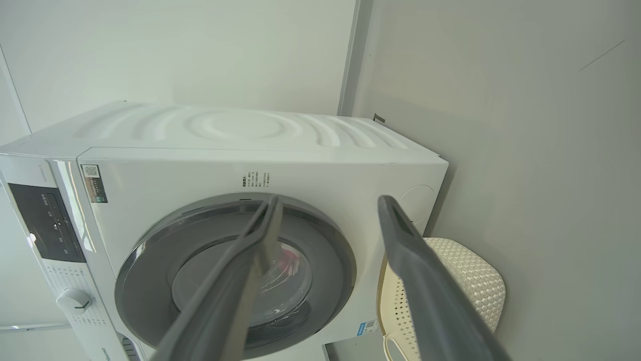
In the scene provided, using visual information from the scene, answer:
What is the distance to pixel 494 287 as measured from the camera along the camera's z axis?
365 millimetres
